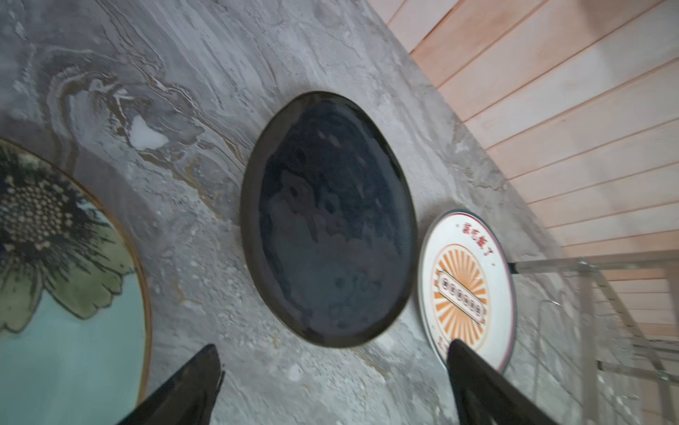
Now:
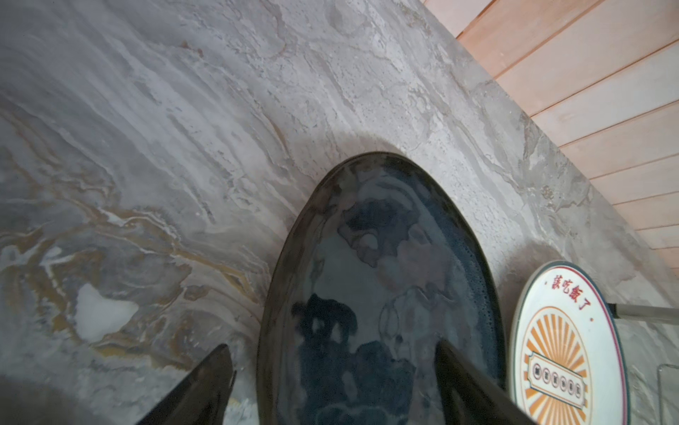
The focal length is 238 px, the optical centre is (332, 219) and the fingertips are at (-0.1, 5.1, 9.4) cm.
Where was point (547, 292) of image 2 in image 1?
[458, 233]
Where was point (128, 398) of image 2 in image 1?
[155, 189]
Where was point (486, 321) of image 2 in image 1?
[405, 228]
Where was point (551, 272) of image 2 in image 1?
[461, 218]
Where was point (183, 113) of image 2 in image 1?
[210, 39]
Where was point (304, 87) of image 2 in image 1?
[292, 48]
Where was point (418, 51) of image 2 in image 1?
[376, 50]
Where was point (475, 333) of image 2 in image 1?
[396, 234]
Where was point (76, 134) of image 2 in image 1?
[144, 31]
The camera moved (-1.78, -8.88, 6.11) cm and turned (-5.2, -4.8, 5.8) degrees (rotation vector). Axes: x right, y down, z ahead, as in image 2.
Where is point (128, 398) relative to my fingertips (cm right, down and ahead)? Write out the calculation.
Match in image 1: (155, 189)
Lens distortion: small
Corrected for the turn = (155, 189) rotated by (5.2, 4.8, -5.8) degrees = (179, 186)
Shift in y = 186 - 398 = -212 px
Pixels from centre = 186 - 219 = -33 px
Depth = (focal length · move down - pixels from centre · move ahead) / shift = (238 · (-8.88) - (-33) · 6.11) / (-212) = (-2113.44 - (-201.63)) / (-212) = -1911.81 / (-212) = 9.0 cm
Right of the camera ≈ -7.8 cm
Down from the camera ≈ 6.4 cm
From the fingertips = (right, down, depth) - fingertips = (-7.8, 6.4, 9.0) - (-0.1, 5.1, 9.4) = (-7.7, 1.3, -0.4) cm
If I closed now, would that point be between the fingertips? no
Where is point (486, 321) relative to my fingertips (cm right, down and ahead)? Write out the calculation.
Match in image 1: (405, 228)
Lens distortion: small
Corrected for the turn = (405, 228) rotated by (5.2, 4.8, -5.8) degrees = (427, 198)
Shift in y = 198 - 321 = -123 px
Pixels from centre = 198 - 219 = -21 px
Depth = (focal length · move down - pixels from centre · move ahead) / shift = (238 · (-8.88) - (-21) · 6.11) / (-123) = (-2113.44 - (-128.31)) / (-123) = -1985.13 / (-123) = 16.1 cm
Right of the camera ≈ 10.4 cm
Down from the camera ≈ 6.4 cm
From the fingertips = (right, down, depth) - fingertips = (10.4, 6.4, 16.1) - (-0.1, 5.1, 9.4) = (10.5, 1.3, 6.7) cm
If I closed now, would that point be between the fingertips? no
